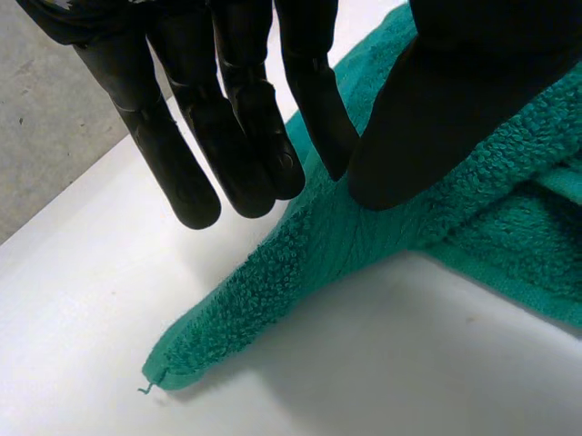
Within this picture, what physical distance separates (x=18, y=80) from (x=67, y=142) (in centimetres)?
9.2

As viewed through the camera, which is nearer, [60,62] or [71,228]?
[71,228]

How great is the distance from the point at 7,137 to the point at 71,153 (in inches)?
2.93

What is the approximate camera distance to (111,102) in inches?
21.04

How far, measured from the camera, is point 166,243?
0.24 m

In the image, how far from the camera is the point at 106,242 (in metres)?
0.28

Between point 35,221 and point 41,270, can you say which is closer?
point 41,270

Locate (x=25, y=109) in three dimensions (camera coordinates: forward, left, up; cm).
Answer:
(47.7, 36.0, 15.1)

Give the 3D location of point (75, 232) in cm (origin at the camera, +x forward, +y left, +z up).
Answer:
(34.4, 20.9, -1.2)

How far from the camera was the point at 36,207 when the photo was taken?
515 mm

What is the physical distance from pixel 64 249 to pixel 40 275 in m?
0.03

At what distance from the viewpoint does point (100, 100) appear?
1.724ft

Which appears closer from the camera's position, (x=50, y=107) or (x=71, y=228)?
(x=71, y=228)

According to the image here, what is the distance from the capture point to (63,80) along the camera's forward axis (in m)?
0.49

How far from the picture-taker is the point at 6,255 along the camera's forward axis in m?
0.43

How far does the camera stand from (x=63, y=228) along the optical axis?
379 mm

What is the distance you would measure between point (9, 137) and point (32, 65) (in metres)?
0.10
